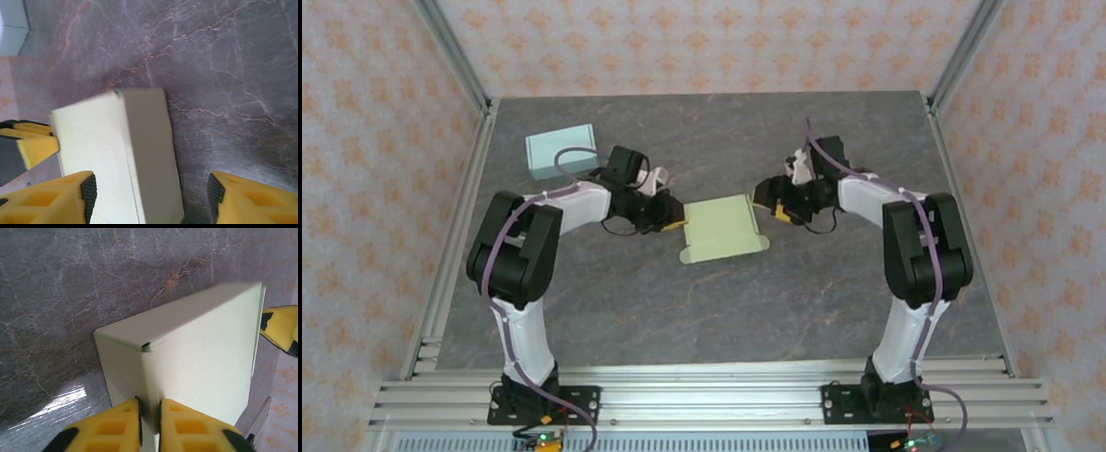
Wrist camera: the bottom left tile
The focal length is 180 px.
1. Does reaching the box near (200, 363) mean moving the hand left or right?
Right.
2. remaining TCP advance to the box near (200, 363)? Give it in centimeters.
2.3 centimeters.
